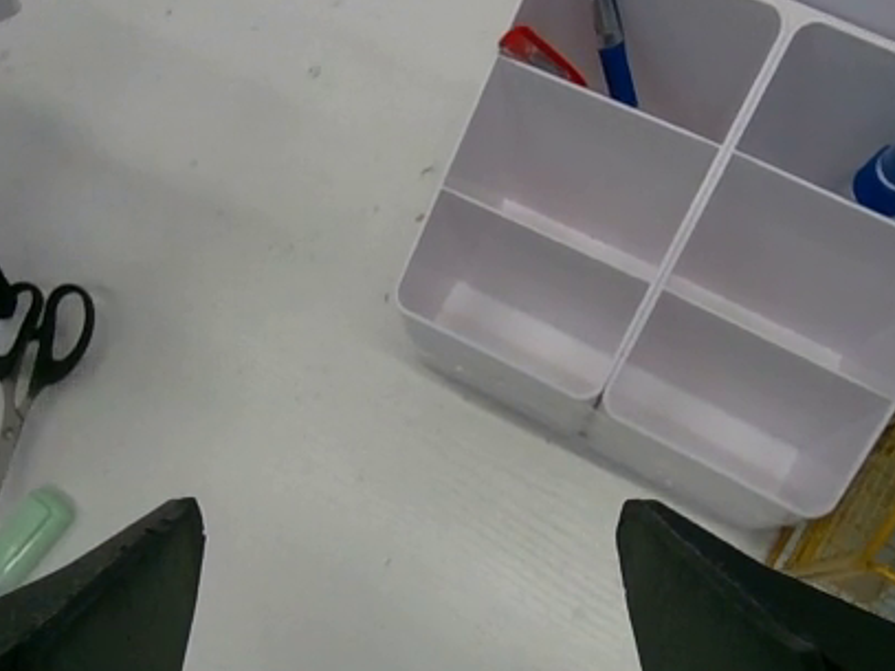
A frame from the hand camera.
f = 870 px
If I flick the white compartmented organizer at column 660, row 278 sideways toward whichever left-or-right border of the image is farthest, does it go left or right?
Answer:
left
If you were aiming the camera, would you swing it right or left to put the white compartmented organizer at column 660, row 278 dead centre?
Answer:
right
